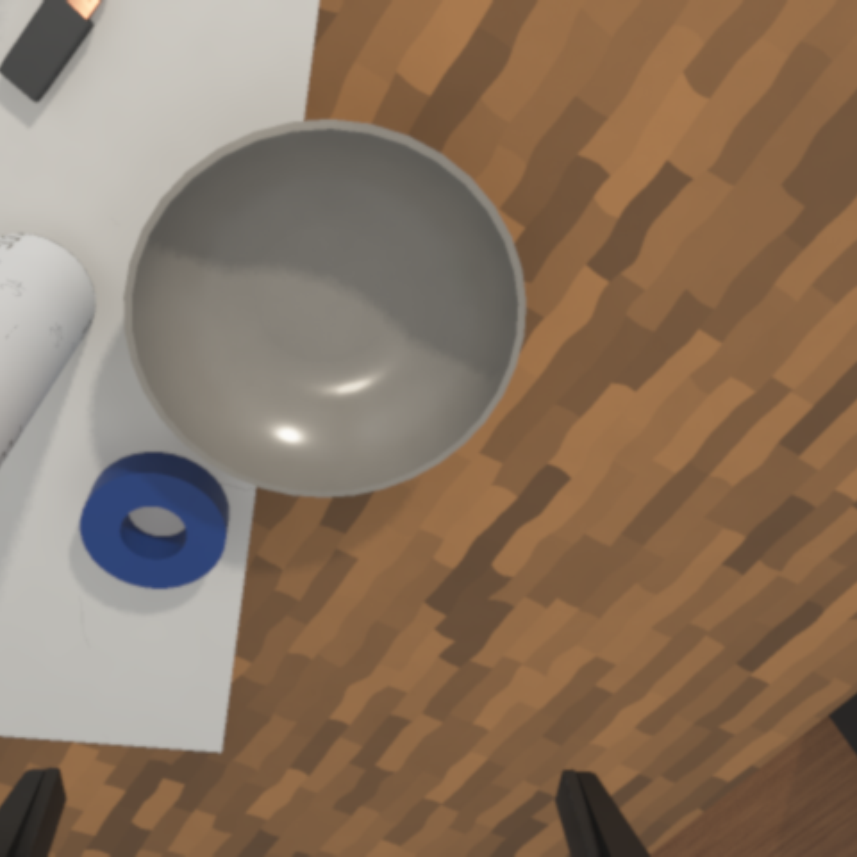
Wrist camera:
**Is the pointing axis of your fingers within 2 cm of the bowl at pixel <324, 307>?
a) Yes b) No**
b)

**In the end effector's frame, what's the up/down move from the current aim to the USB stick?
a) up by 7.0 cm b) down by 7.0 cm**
a)

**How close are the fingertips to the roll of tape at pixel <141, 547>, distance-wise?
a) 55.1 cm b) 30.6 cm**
b)

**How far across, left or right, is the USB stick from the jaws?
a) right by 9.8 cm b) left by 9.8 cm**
b)

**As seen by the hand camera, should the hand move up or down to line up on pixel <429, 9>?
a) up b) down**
a)

